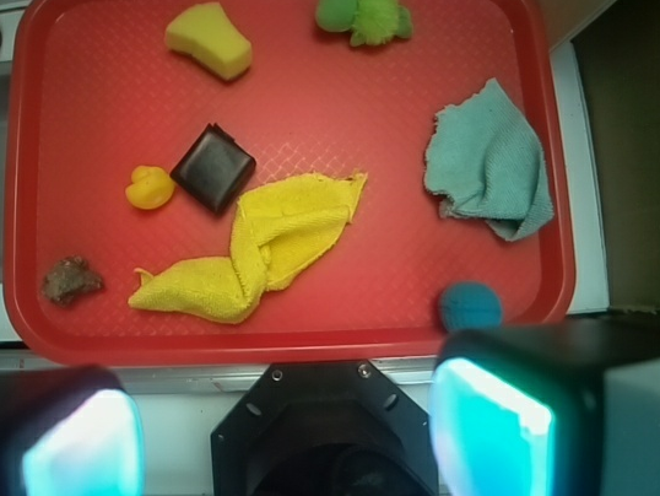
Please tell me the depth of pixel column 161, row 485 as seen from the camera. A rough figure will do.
282 millimetres
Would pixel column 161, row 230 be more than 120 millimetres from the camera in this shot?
Yes
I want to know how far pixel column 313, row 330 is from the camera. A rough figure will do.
296 millimetres
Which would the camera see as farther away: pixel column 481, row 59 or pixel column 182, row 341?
Pixel column 481, row 59
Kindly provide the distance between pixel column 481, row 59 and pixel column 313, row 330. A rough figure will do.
254 millimetres
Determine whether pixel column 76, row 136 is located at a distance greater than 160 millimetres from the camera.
Yes
